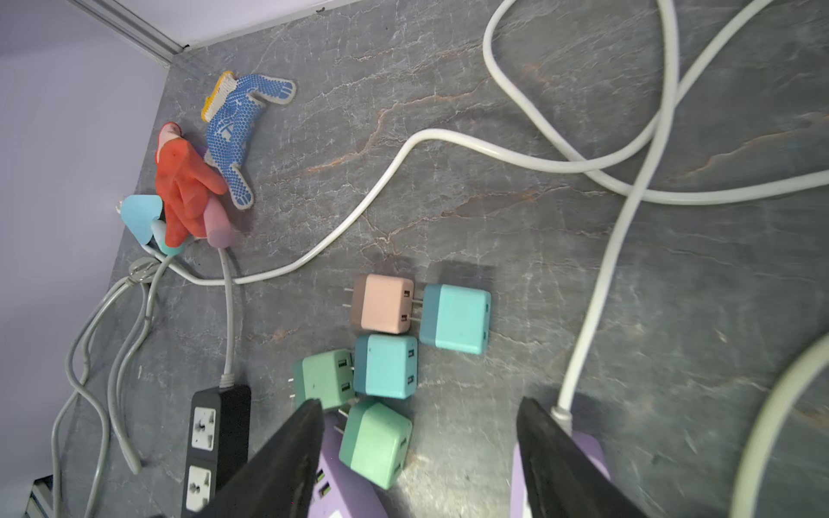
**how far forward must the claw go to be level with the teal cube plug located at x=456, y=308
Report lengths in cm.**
10.3 centimeters.

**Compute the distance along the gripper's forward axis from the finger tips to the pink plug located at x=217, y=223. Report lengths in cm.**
24.9 centimeters.

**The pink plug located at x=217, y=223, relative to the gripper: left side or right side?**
Left.

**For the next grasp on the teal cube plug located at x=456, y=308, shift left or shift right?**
Right.

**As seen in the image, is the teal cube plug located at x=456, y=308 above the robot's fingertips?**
Yes.

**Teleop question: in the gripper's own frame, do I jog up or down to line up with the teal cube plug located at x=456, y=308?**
Down.

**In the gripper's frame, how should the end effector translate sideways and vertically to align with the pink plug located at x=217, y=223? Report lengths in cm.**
Left 22.5 centimeters / down 3.7 centimeters.

